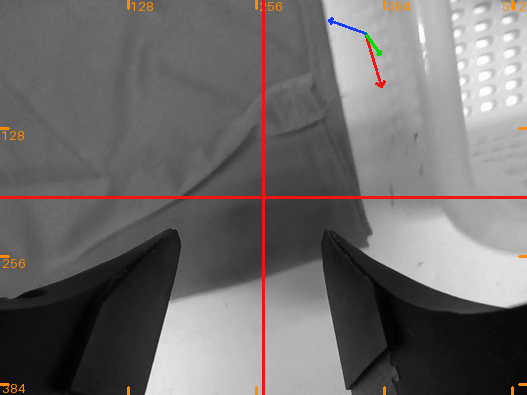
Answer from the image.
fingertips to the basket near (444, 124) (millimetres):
90
